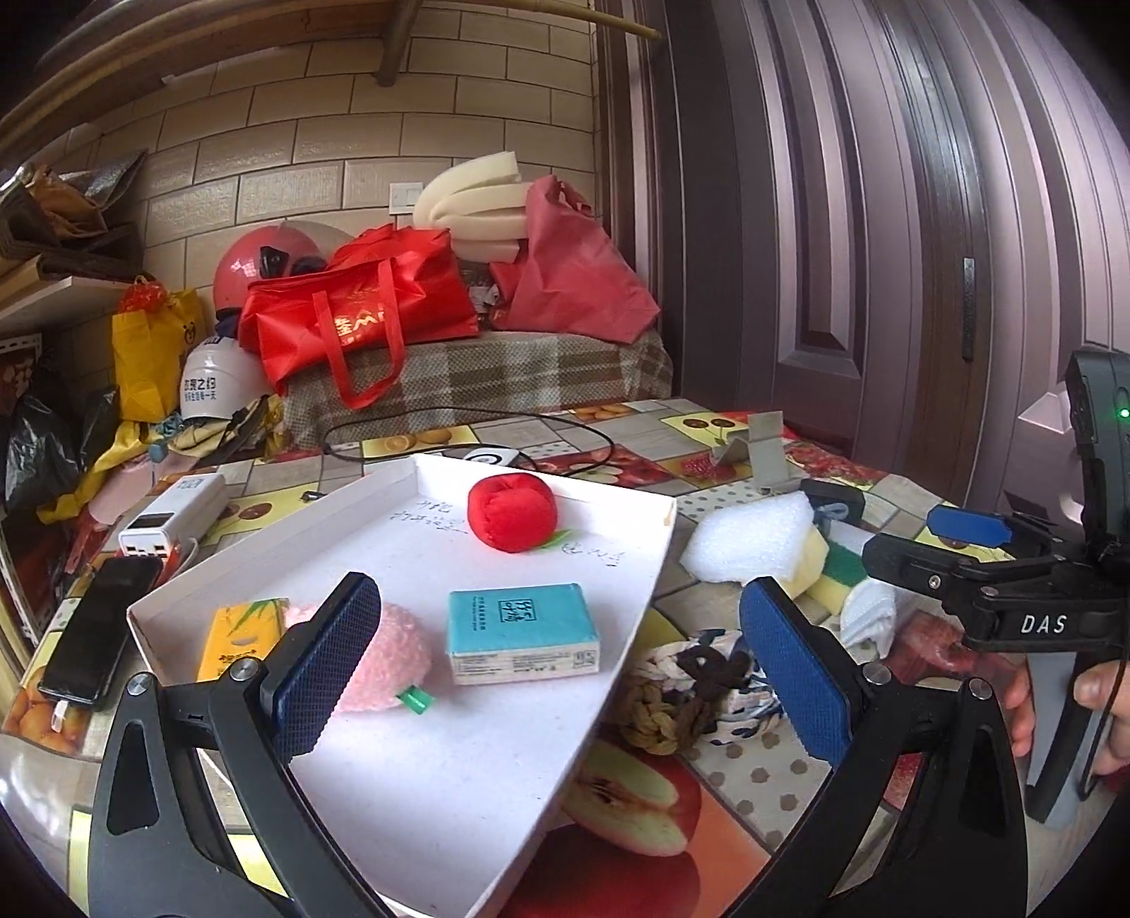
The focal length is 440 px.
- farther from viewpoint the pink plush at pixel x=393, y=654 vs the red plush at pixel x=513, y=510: The red plush
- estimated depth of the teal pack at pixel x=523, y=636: 19.4cm
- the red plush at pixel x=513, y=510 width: 6.4cm
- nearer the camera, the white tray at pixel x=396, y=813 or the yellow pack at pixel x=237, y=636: The white tray
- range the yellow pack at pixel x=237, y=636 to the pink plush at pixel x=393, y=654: 9.2cm
